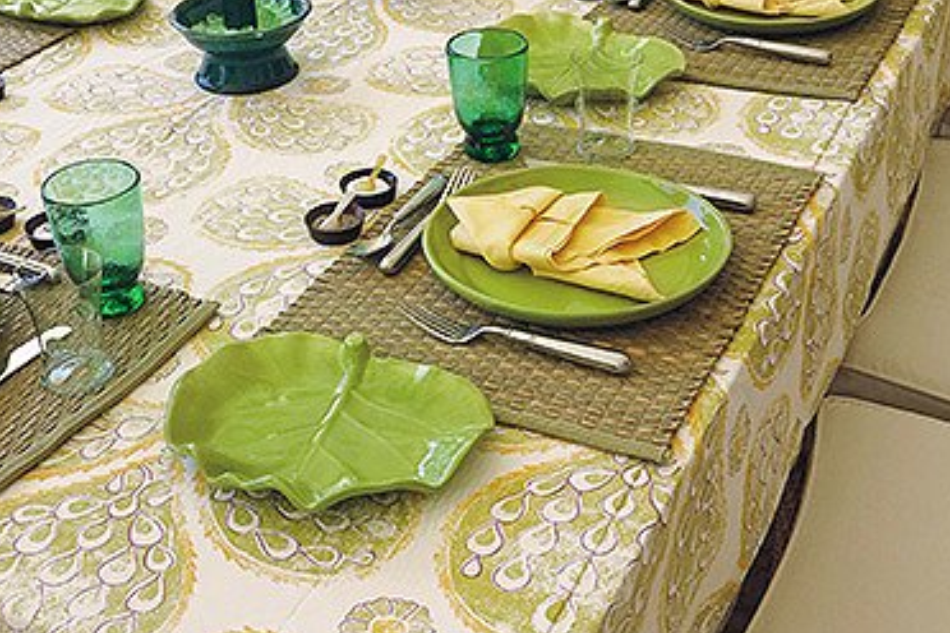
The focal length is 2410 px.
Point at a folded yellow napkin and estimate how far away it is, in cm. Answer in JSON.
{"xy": [568, 236], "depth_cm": 211.5}
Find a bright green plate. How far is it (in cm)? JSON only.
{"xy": [323, 419], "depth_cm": 192.1}
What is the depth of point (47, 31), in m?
2.733
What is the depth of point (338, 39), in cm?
267.0
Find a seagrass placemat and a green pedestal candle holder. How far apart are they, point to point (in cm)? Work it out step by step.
Seagrass placemat: pixel (557, 381), depth: about 198.6 cm
Green pedestal candle holder: pixel (238, 1), depth: about 252.8 cm
Difference across the image: about 46.8 cm
Depth difference = 252.8 - 198.6 = 54.2 cm
Straight-line distance = sqrt(difference across the image^2 + depth difference^2) = sqrt(46.8^2 + 54.2^2) = 71.6 cm
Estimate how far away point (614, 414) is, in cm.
194.3
